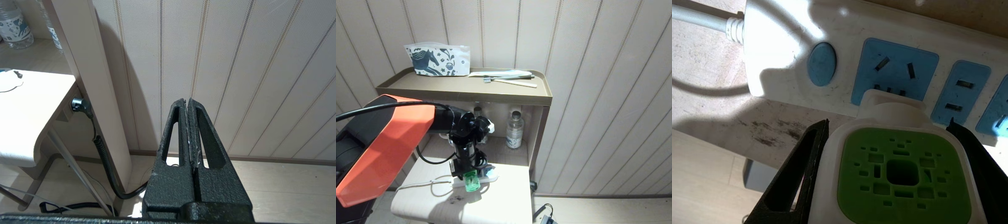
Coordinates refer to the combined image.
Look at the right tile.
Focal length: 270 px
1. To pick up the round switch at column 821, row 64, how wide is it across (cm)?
Approximately 1.4 centimetres
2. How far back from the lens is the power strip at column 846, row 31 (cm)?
Approximately 11.9 centimetres
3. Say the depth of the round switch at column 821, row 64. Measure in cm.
Approximately 12.7 centimetres
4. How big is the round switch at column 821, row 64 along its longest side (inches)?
Approximately 0.8 inches
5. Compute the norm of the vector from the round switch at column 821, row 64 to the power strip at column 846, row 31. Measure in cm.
Approximately 1.9 centimetres
